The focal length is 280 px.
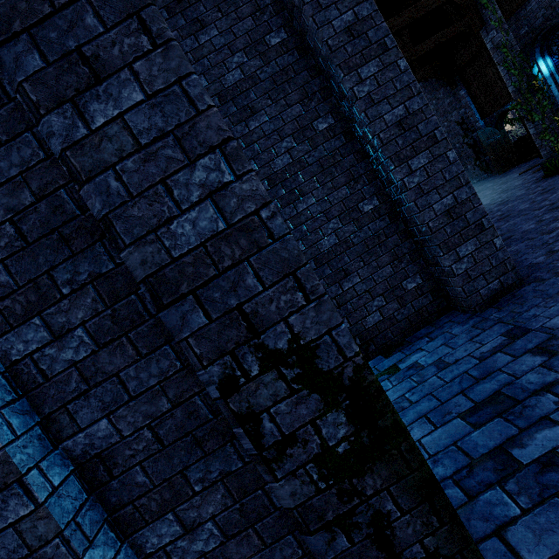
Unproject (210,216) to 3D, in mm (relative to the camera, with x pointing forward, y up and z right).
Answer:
(1438, 326, -353)

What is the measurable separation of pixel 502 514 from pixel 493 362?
5.92 feet

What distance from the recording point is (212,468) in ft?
5.93

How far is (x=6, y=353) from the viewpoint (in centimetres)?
171

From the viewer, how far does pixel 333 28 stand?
4.11 metres

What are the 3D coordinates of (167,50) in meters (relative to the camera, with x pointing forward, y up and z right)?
(1.39, 1.14, -0.56)

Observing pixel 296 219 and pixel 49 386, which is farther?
pixel 296 219

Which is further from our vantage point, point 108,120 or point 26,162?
point 26,162

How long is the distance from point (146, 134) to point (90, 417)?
171cm

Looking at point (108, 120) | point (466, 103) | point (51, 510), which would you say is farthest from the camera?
point (466, 103)

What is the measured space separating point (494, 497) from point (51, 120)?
148 inches

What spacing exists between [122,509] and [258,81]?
18.1 ft

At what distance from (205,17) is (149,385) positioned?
561 centimetres

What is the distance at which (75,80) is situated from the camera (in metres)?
1.37

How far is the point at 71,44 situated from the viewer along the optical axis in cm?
137

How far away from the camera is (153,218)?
4.68 feet

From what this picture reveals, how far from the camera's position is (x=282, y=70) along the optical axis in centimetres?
459

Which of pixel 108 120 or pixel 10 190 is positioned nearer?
pixel 108 120

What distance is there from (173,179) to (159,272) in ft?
1.58

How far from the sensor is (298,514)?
1.54 m

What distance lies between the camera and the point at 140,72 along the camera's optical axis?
4.55 feet

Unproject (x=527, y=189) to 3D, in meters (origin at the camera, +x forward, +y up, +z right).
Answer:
(9.47, 3.06, 8.42)

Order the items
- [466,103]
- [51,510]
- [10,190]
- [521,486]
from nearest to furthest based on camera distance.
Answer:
[51,510] → [10,190] → [521,486] → [466,103]
